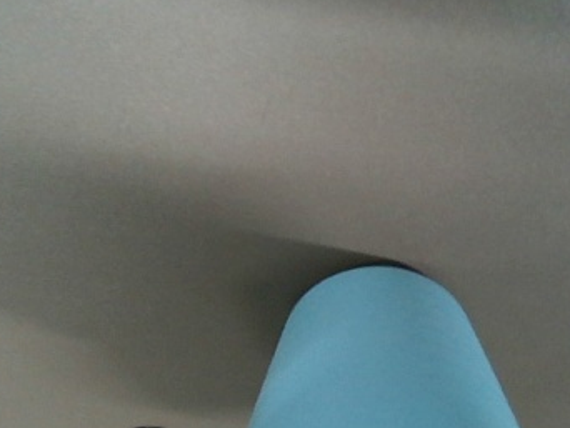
- the spot at [32, 338]-the spot at [262, 80] closer to camera: The spot at [262, 80]
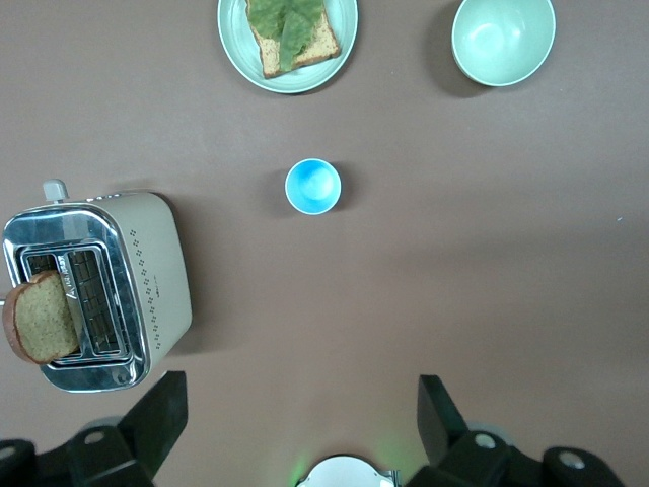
- the spot at [281, 460]-the spot at [125, 110] closer to camera: The spot at [125, 110]
